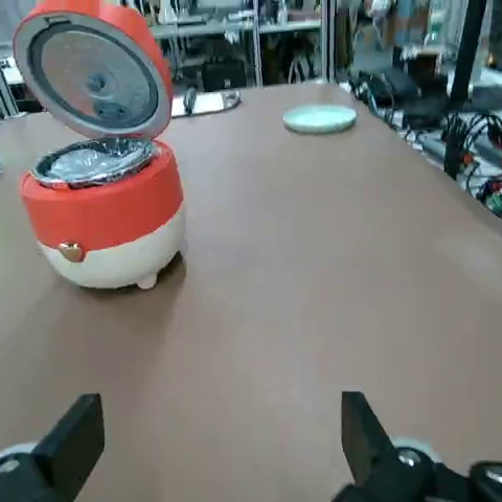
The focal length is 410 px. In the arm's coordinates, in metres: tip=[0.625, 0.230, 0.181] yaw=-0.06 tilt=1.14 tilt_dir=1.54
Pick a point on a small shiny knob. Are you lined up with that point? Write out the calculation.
Small shiny knob: pixel (73, 253)
Spot straight below the gripper: below the picture
Offset right in the picture ≈ -0.184 m
Offset up in the picture ≈ 0.264 m
Picture right, in the arm's axes = (cos(yaw), sin(yaw)) = (cos(-0.06), sin(-0.06)) = (0.998, -0.060)
Picture up, in the arm's axes = (-sin(yaw), cos(yaw)) = (0.060, 0.998)
Move = offset right × picture right + offset up × picture up = -0.184 × (0.998, -0.060) + 0.264 × (0.060, 0.998) = (-0.168, 0.275) m
New position = tip + move = (0.625, 0.230) + (-0.168, 0.275) = (0.457, 0.505) m
Distance to move = √((-0.168)² + 0.275²) = 0.322 m
Lined up (within 0.02 m)? 0.322 ≥ 0.02, so no
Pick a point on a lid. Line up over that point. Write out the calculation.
Lid: pixel (92, 63)
Spot straight below the gripper: below the picture
Offset right in the picture ≈ -0.155 m
Offset up in the picture ≈ 0.382 m
Picture right, in the arm's axes = (cos(yaw), sin(yaw)) = (cos(-0.06), sin(-0.06)) = (0.998, -0.060)
Picture up, in the arm's axes = (-sin(yaw), cos(yaw)) = (0.060, 0.998)
Move = offset right × picture right + offset up × picture up = -0.155 × (0.998, -0.060) + 0.382 × (0.060, 0.998) = (-0.132, 0.391) m
New position = tip + move = (0.625, 0.230) + (-0.132, 0.391) = (0.493, 0.621) m
Distance to move = √((-0.132)² + 0.391²) = 0.413 m
Already lined up (within 0.02 m)? 0.413 ≥ 0.02, so no
